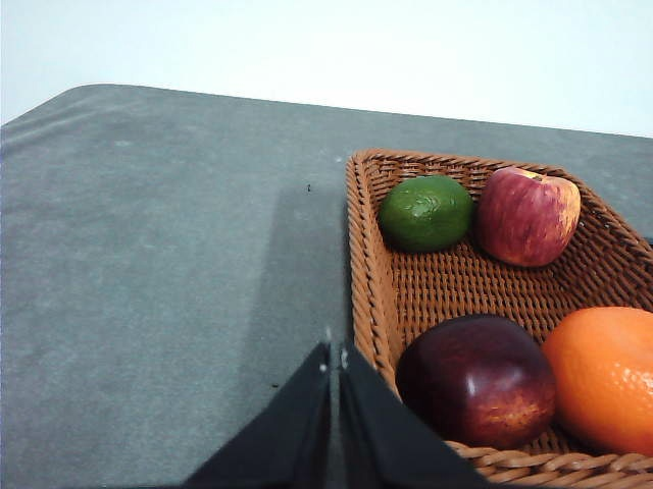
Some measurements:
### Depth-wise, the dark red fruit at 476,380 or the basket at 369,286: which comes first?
The dark red fruit sits closer.

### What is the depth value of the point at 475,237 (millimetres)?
I'd say 370 millimetres.

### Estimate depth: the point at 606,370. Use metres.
That's 0.204 metres.

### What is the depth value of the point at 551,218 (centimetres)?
Its depth is about 32.4 centimetres.

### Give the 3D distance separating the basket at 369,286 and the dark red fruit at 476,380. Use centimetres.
I get 7.1 centimetres.

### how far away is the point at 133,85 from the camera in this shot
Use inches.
It's 27.5 inches away.

